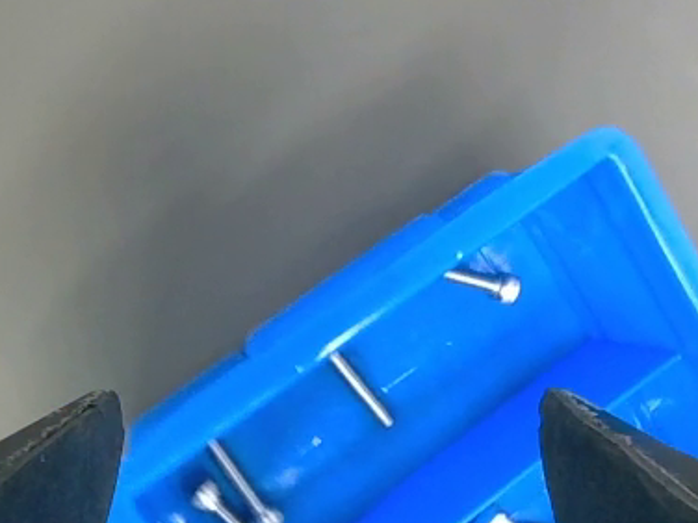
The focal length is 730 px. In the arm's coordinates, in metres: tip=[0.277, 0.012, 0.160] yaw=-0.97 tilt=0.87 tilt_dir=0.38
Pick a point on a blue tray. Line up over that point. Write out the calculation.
Blue tray: pixel (645, 360)
Going straight down, the gripper lands at: (274, 373)
Error right in the image ~ 0.143 m
Error up in the image ~ -0.002 m
Image right, in the arm's axes = (cos(yaw), sin(yaw)) = (cos(-0.97), sin(-0.97)) = (0.565, -0.825)
Image up, in the arm's axes = (-sin(yaw), cos(yaw)) = (0.825, 0.565)
Move = error right * image right + error up * image up = 0.143 * (0.565, -0.825) + (-0.002) * (0.825, 0.565) = (0.079, -0.119) m
New position = tip + move = (0.277, 0.012) + (0.079, -0.119) = (0.356, -0.107) m
Distance to move = sqrt(0.079**2 + (-0.119)**2) = 0.143 m
Already lined up (within 0.02 m)? 0.143 >= 0.02, so no
